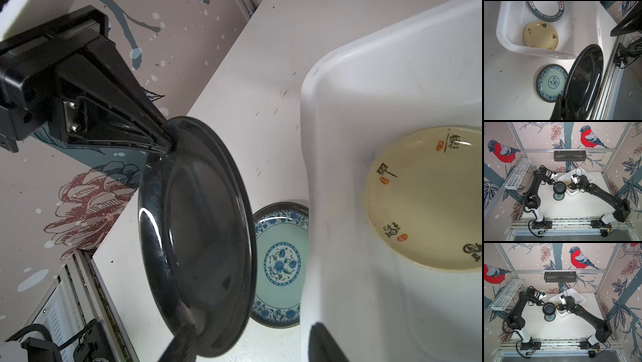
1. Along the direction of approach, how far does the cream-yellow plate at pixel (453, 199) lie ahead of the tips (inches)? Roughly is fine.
7
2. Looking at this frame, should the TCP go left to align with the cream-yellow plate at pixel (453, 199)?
no
